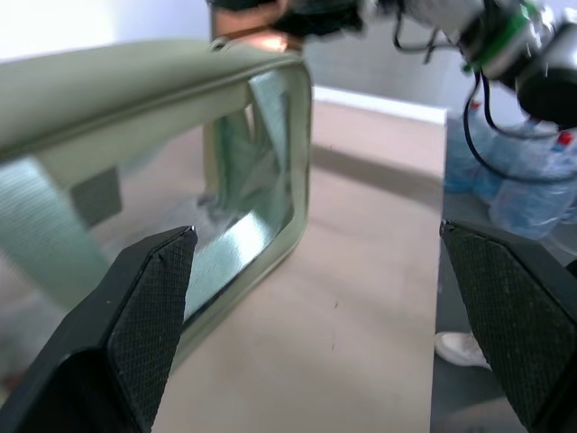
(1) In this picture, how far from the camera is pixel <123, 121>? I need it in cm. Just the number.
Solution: 14.4
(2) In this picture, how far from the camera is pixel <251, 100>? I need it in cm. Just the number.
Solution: 21.4
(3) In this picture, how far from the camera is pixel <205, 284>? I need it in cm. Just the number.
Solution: 23.0
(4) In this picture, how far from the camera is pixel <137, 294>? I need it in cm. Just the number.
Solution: 6.5
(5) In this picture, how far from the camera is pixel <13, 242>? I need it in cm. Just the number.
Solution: 12.2
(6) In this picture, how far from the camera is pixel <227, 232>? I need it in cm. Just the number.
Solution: 24.0
